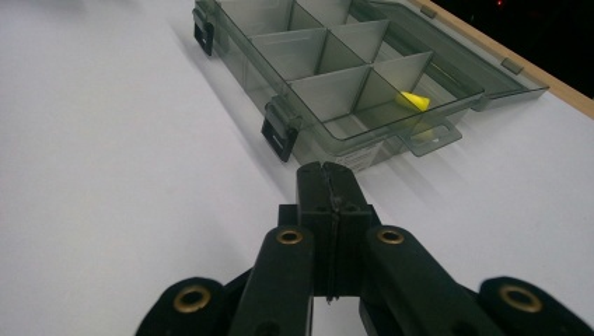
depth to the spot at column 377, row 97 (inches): 8
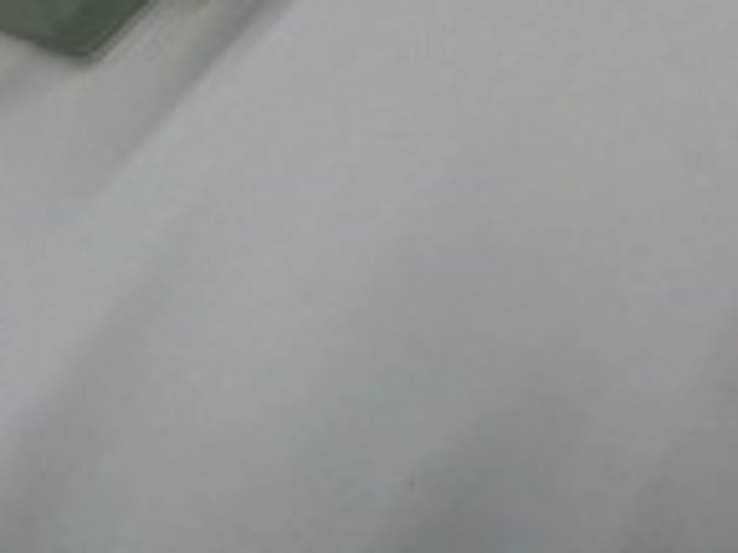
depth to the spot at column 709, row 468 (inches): 5
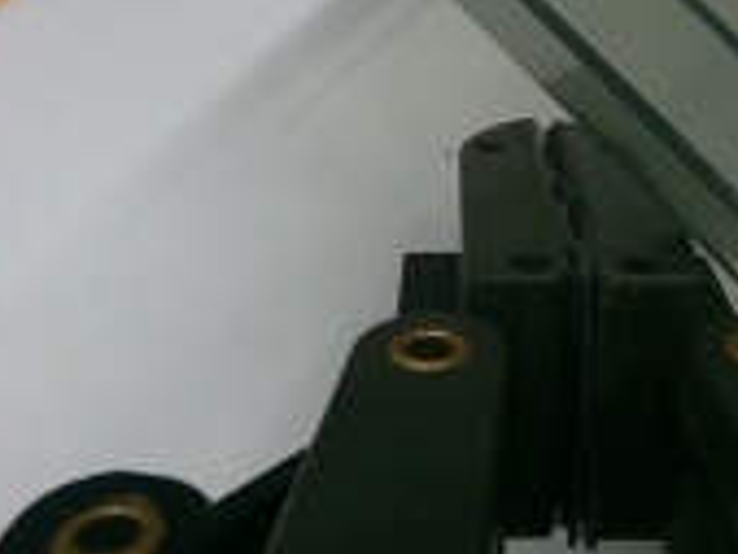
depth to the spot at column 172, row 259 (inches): 5
